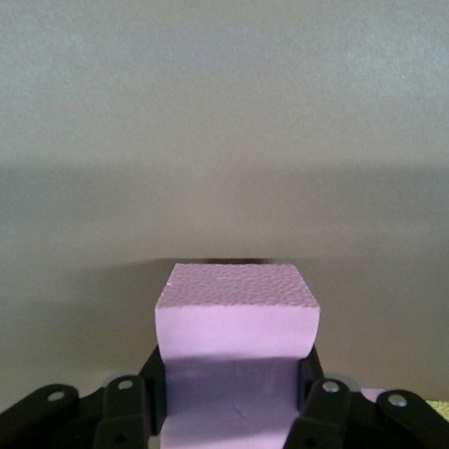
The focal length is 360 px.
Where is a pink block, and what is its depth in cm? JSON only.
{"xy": [237, 325], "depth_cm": 12.9}
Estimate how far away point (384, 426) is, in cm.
10.3
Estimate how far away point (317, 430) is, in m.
0.088
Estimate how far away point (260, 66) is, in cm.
17.5
